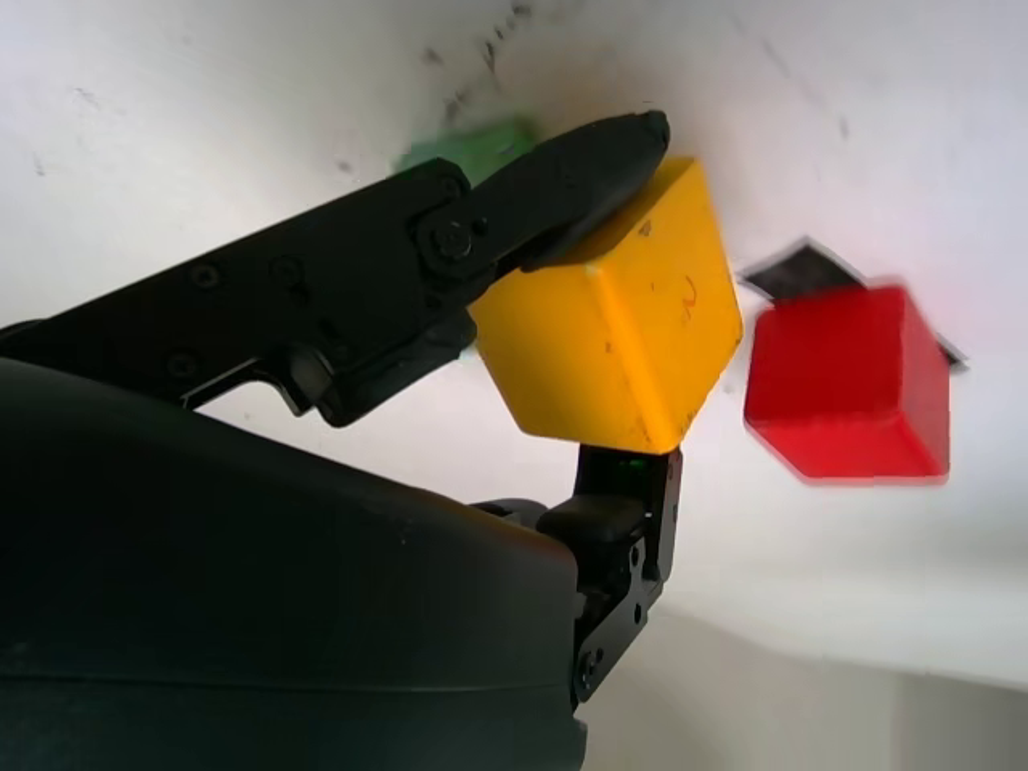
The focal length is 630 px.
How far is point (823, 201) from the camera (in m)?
0.171
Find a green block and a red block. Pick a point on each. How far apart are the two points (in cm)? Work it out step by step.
Green block: pixel (484, 151), depth ≈ 19.0 cm
Red block: pixel (847, 394), depth ≈ 18.3 cm
Offset across the image ≈ 12.9 cm
Depth offset = 19.0 - 18.3 = 0.7 cm
Distance = sqrt(offset across the image^2 + depth offset^2) = sqrt(12.9^2 + 0.7^2) = 12.9 cm
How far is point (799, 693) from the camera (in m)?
1.002
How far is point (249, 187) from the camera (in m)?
0.248
